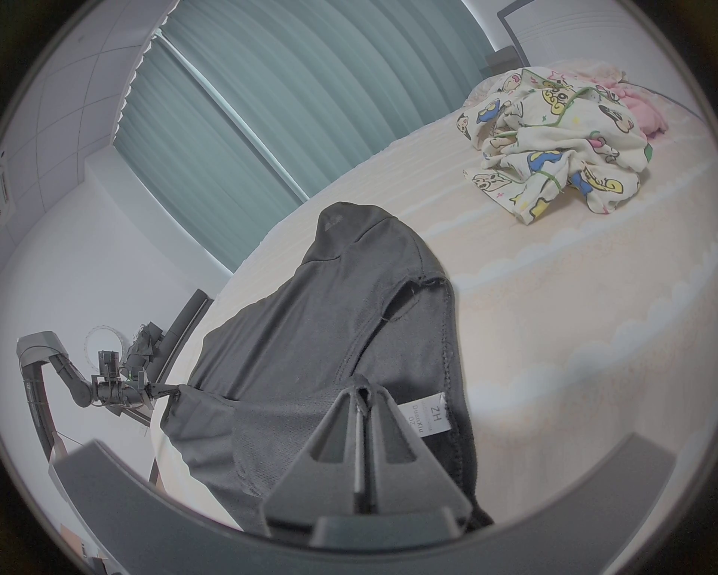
1. Is the point at column 281, row 338 farther from the camera than the point at column 447, row 458, or is it the other way around?
the point at column 281, row 338
2. I want to know how far the point at column 372, row 173 is from the camera. Round it. Say it as you would aloud.
fifty-seven centimetres
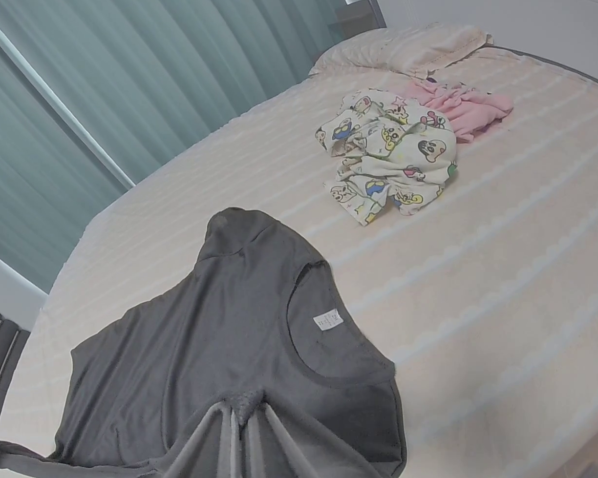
3. Is the point at column 398, row 344 farther from the camera than the point at column 188, row 128, or is it the other way around?
the point at column 188, row 128
4. I want to know how far the point at column 266, row 41 is from the camera. Round it. Say it as you would aloud.
one hundred thirty centimetres
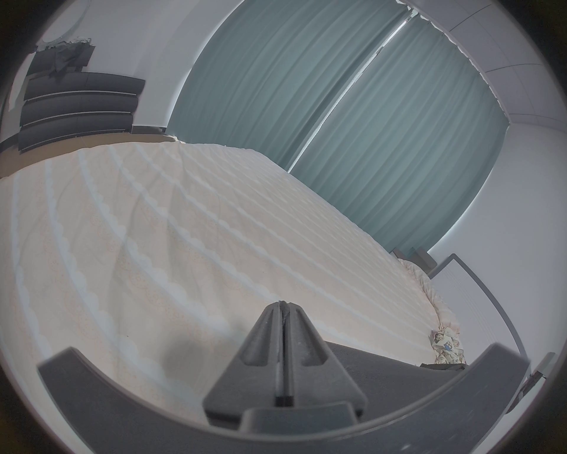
5. Is the point at column 236, row 291 farther from the camera than the point at column 154, row 128, or is it the other way around?
the point at column 154, row 128
6. I want to know how far the point at column 232, row 111 is from the camera. Round it. Say it as you would aloud.
one hundred twenty-three centimetres
